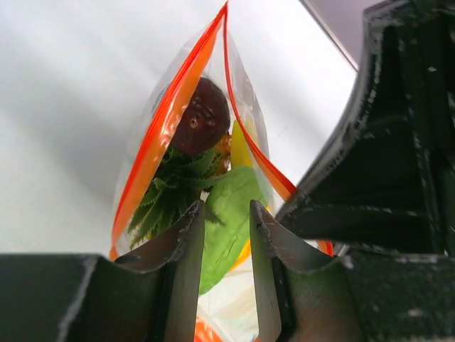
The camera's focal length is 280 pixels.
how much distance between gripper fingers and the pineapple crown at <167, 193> It's 0.061 m.
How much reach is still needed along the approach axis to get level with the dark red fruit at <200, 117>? Around 0.046 m forward.
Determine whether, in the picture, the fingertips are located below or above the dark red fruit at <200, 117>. The fingertips appear below the dark red fruit at <200, 117> in the picture.
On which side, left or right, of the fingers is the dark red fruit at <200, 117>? It's left for the dark red fruit at <200, 117>.
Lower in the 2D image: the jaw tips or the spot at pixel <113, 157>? In the 2D image, the jaw tips appear lower than the spot at pixel <113, 157>.
